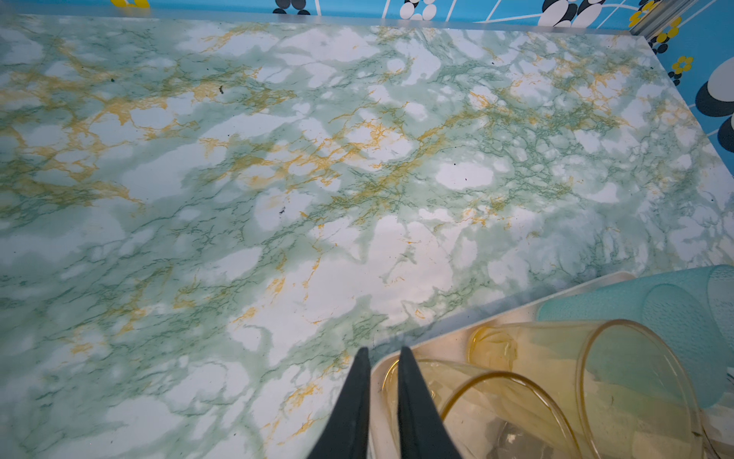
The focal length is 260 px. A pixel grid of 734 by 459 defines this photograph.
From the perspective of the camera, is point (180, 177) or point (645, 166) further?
point (645, 166)

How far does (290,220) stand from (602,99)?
22.47 inches

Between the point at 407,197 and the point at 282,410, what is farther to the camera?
the point at 407,197

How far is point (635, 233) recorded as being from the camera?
0.379m

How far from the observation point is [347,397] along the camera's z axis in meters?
0.070

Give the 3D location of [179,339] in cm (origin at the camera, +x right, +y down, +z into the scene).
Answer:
(-17.5, 10.1, 22.4)

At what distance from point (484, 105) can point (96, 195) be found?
0.474 metres

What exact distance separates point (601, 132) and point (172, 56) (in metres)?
0.636

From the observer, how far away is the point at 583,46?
508 mm

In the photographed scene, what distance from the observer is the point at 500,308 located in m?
0.299

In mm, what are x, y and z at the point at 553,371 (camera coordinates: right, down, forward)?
(108, 90, 159)

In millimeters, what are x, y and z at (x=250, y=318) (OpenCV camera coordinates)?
(-121, 90, 241)

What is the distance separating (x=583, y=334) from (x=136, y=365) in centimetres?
33.4

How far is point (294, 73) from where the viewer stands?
334mm

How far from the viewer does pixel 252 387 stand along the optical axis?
8.87 inches

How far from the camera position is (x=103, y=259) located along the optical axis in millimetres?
228

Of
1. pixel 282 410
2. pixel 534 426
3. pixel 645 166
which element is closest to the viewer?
pixel 534 426

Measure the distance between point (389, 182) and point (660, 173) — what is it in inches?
18.88

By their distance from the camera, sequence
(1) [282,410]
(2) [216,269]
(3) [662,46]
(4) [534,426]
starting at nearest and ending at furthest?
(4) [534,426] < (1) [282,410] < (2) [216,269] < (3) [662,46]

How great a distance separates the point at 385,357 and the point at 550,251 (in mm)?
251

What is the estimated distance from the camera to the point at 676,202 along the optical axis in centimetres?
42.1

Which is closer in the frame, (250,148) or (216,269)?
(216,269)

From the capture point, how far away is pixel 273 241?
26.6 centimetres
